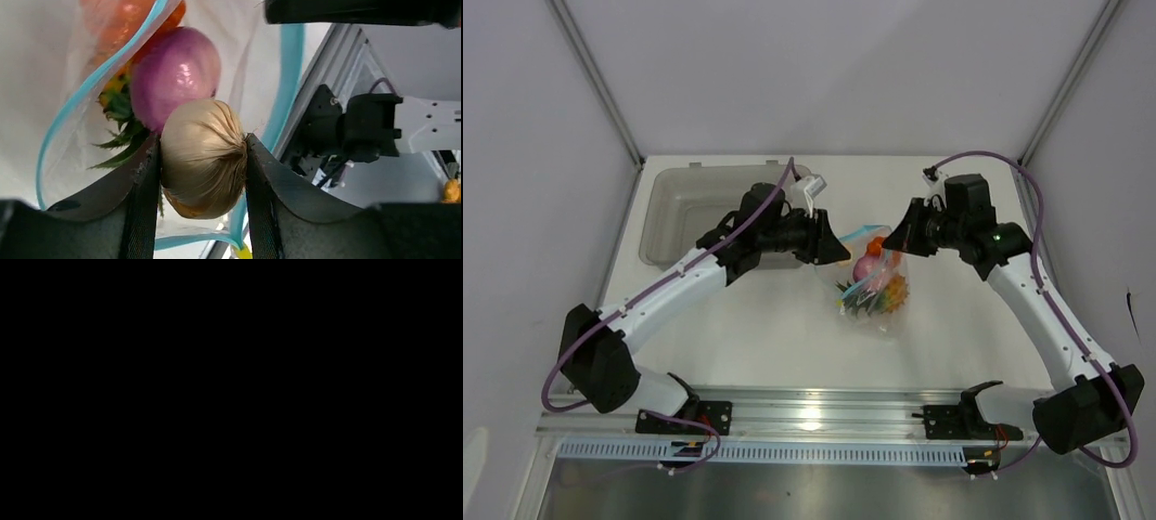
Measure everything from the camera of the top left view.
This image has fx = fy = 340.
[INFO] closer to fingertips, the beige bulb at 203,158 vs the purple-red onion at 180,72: The beige bulb.
